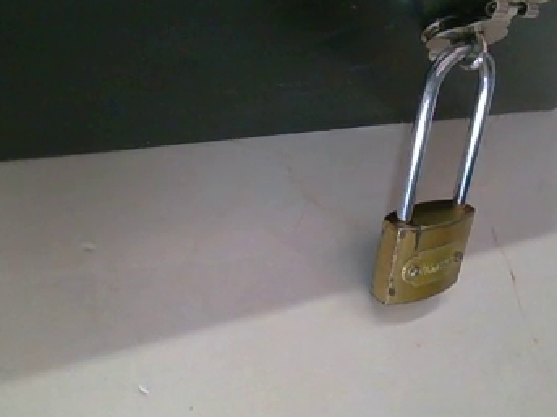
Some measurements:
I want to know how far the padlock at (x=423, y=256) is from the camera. 17.4 centimetres.
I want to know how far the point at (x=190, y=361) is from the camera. 15.6 centimetres.
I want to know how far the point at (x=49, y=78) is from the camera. 12.4 centimetres.
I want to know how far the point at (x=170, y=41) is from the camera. 12.3 centimetres.
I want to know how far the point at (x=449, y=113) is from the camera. 22.1 centimetres.
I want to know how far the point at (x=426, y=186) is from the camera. 21.1 centimetres.
